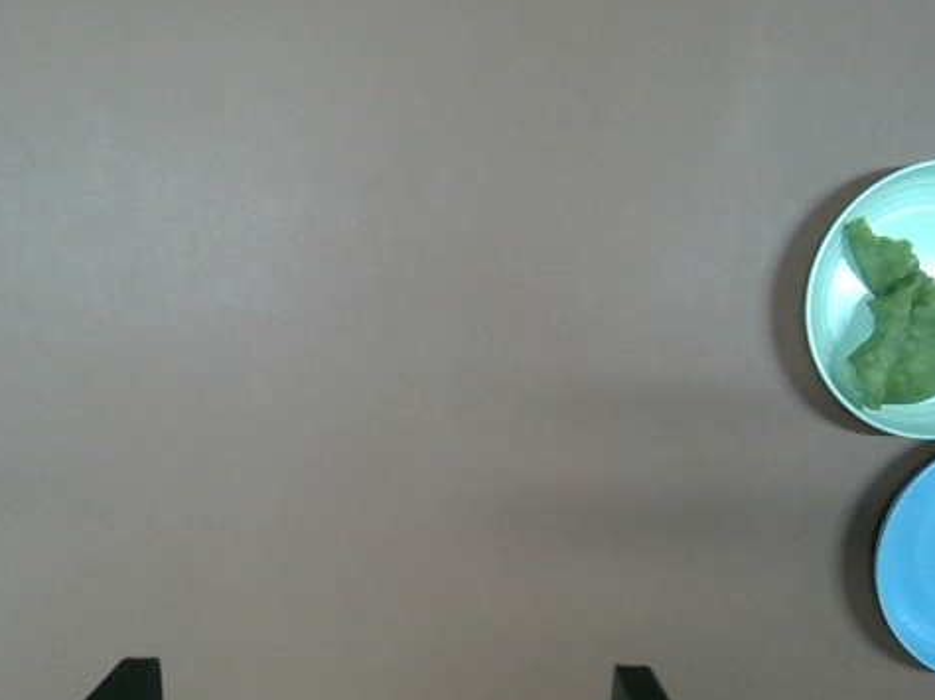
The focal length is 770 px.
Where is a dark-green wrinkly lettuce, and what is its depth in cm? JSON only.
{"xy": [900, 363], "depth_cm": 54.9}
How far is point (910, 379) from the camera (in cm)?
55.3
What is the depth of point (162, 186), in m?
0.54
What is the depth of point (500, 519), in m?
0.58
